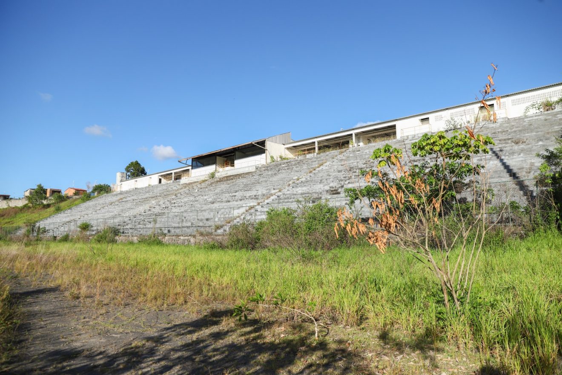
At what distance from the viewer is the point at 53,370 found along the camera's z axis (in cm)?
301

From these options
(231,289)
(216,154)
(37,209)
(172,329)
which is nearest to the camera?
(172,329)

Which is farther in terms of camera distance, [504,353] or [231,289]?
[231,289]

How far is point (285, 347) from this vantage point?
3619 millimetres

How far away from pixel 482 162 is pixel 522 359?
15027 mm

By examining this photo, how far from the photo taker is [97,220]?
24422 mm

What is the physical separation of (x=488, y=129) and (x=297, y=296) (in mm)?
21299

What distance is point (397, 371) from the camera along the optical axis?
295 cm

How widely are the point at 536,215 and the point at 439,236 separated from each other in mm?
2765

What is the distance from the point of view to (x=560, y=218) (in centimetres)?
881

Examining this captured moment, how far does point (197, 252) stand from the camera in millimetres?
11258

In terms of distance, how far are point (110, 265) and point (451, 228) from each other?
949cm

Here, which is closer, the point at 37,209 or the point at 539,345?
the point at 539,345

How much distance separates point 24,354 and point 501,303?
532 centimetres

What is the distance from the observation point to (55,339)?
3818 mm

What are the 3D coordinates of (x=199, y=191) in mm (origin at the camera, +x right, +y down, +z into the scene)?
(-7401, 384, 28953)

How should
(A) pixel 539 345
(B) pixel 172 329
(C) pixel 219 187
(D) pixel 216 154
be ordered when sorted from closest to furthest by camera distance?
(A) pixel 539 345, (B) pixel 172 329, (C) pixel 219 187, (D) pixel 216 154

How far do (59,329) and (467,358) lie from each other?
4843 mm

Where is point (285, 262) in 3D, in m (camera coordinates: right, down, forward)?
(0.10, 1.80, 7.70)

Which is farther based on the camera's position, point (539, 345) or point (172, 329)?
point (172, 329)

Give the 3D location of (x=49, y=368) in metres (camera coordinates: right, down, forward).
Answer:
(-2.20, 1.71, 3.04)

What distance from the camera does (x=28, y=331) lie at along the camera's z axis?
405cm

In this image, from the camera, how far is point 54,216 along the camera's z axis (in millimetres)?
36344
